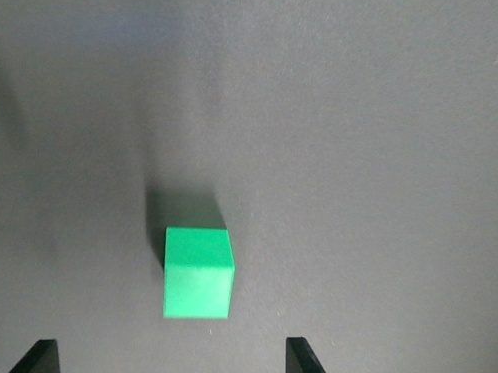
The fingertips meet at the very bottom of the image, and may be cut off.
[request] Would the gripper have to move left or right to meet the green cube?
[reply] right
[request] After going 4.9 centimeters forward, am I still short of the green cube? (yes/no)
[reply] No
